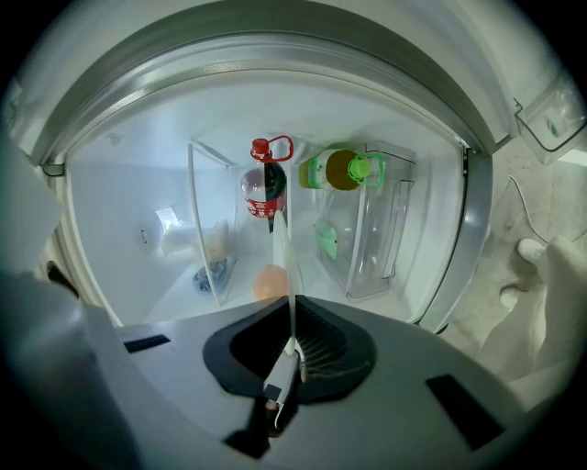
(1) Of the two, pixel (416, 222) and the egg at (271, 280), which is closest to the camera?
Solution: It's the egg at (271, 280).
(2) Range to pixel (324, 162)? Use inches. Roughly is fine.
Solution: Estimated at 10 inches.
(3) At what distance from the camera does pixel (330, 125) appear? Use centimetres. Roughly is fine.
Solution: It's roughly 19 centimetres from the lens.
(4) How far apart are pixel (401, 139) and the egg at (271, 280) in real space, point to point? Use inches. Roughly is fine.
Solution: They're about 13 inches apart.
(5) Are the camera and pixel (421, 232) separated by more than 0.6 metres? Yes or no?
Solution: no
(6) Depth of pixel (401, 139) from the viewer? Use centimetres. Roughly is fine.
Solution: The camera is 20 centimetres from pixel (401, 139).
